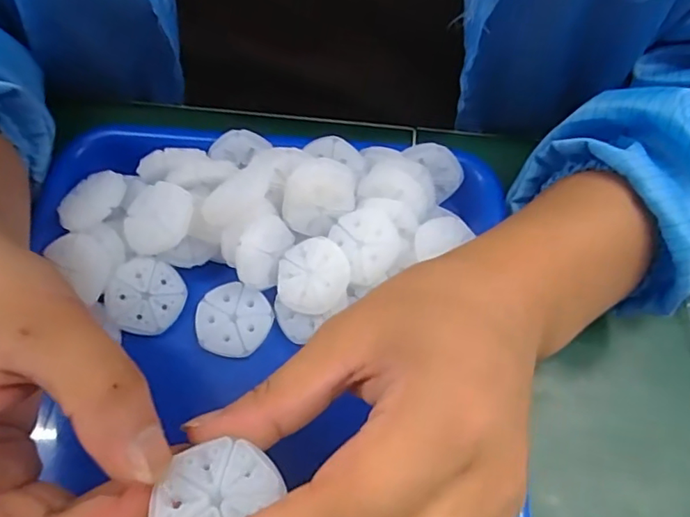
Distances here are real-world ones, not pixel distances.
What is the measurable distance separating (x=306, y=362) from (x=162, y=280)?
0.414 ft

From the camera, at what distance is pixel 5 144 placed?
0.886ft

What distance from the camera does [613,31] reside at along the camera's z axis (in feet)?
0.882

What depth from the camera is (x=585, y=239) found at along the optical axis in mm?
227

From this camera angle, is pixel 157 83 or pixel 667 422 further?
pixel 157 83

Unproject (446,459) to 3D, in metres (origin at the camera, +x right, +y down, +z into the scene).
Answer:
(0.027, 0.053, 0.147)

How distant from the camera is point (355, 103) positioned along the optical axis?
14.37 inches

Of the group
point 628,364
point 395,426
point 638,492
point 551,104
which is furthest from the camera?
point 551,104

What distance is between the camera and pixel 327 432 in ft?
0.599

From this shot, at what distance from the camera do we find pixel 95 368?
0.519 ft

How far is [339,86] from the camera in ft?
1.182

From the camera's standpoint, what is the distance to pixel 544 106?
0.331m

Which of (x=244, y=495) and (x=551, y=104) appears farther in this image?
(x=551, y=104)

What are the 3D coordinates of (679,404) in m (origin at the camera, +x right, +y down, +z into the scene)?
(0.166, 0.072, 0.276)

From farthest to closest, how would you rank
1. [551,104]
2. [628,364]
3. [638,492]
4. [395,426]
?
1. [551,104]
2. [628,364]
3. [638,492]
4. [395,426]

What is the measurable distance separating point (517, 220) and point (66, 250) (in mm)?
219

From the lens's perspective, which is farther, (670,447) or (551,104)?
(551,104)

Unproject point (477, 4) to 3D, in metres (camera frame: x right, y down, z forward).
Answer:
(0.061, -0.118, 0.249)

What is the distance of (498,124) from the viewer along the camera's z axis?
0.351 metres

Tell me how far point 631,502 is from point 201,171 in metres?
0.263

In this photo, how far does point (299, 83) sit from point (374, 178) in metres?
0.115

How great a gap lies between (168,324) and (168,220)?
54 millimetres

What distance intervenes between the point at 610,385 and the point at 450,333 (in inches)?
6.29
